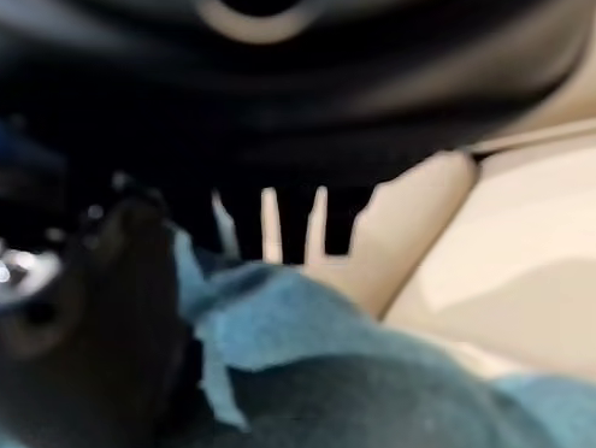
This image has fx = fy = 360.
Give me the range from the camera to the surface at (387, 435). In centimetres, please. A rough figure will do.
12
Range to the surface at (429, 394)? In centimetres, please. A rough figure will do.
12
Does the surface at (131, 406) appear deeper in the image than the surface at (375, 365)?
no
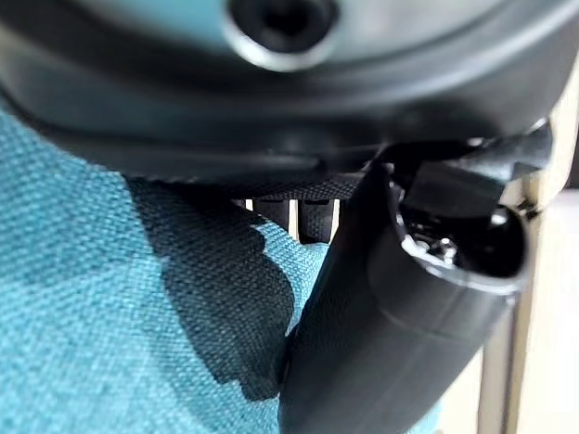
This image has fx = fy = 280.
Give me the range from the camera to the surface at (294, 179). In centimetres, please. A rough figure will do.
7
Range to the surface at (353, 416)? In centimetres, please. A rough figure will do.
8
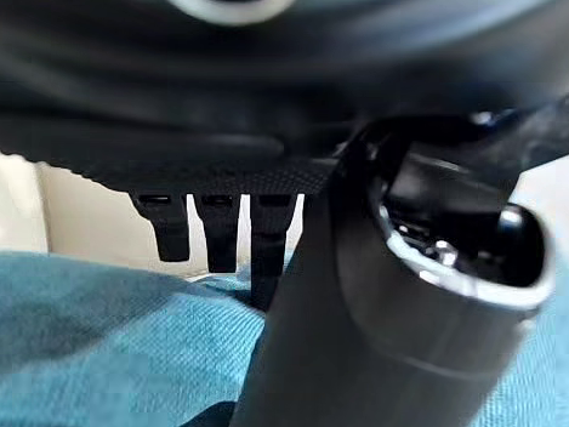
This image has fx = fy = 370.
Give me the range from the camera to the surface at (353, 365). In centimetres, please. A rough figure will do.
7
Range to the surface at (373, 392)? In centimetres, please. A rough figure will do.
7
